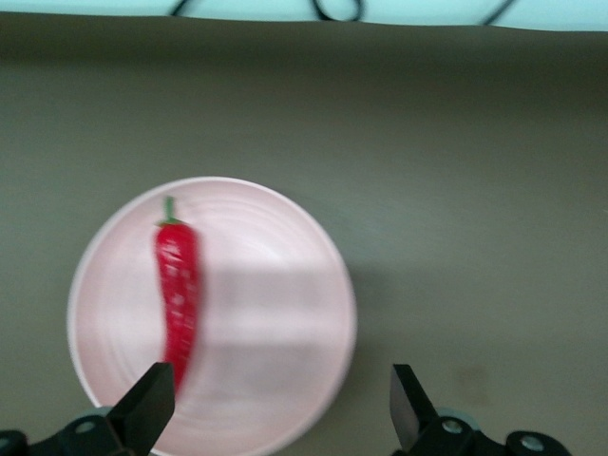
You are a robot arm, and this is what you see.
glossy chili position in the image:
[178, 294]
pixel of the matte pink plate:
[284, 285]
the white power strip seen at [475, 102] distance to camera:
not in this picture
